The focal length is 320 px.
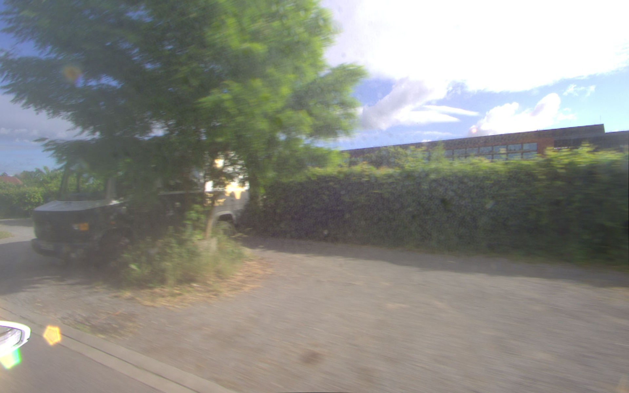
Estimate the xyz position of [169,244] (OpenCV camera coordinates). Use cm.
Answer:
(-257, 71, 567)

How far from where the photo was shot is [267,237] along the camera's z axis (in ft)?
33.7

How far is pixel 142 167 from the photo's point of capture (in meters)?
5.42

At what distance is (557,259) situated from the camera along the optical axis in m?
6.50

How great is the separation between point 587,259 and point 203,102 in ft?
24.2

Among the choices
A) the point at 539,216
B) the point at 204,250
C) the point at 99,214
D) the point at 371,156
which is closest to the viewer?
the point at 204,250

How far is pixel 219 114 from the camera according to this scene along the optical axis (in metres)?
4.08

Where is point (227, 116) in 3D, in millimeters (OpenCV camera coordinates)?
(-1205, -1142, 4449)

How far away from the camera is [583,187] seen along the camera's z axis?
696 cm

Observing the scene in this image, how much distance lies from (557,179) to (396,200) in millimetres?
3722

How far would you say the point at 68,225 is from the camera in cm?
628

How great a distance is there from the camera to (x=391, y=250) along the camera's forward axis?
25.8 ft

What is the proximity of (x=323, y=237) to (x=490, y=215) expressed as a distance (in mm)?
4619

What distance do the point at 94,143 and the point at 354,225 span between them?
6.94 m

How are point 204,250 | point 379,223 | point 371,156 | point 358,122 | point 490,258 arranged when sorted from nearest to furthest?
1. point 204,250
2. point 358,122
3. point 490,258
4. point 379,223
5. point 371,156

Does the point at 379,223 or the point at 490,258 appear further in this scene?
the point at 379,223

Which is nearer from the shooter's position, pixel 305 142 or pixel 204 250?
pixel 204 250

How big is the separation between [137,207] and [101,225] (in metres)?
0.84

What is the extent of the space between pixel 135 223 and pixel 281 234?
4.69 metres

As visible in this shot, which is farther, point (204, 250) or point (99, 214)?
point (99, 214)

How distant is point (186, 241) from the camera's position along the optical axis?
583cm

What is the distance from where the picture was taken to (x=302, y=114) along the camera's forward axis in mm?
4779

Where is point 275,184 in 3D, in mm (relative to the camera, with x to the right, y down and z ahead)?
(-1416, -626, 11567)
